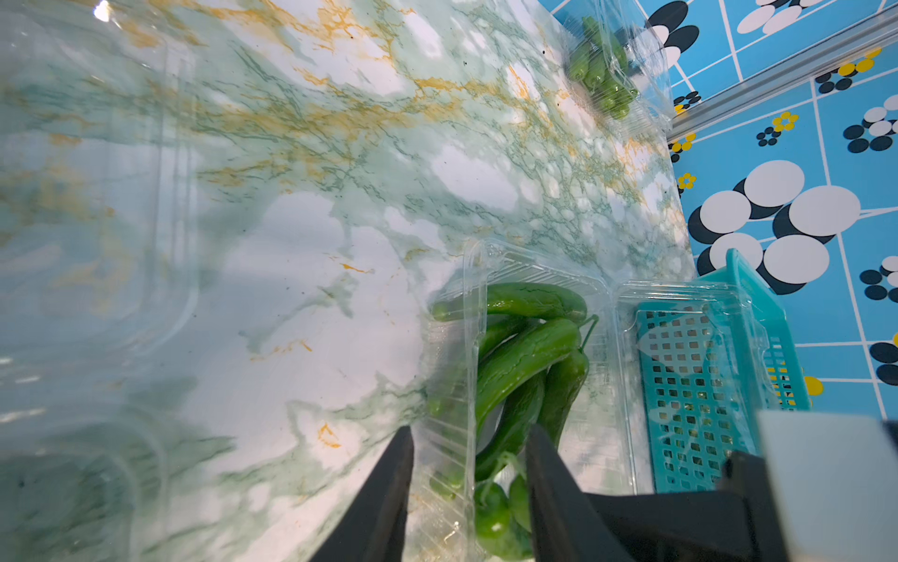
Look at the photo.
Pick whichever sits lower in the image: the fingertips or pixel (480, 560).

In the image, pixel (480, 560) appears lower than the fingertips.

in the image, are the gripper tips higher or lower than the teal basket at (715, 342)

In the image, the gripper tips appear lower than the teal basket at (715, 342).

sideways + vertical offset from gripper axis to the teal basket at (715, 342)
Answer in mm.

Go 234mm to the right and 106mm down.

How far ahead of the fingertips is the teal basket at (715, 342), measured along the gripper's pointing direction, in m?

That'd be 0.168m.

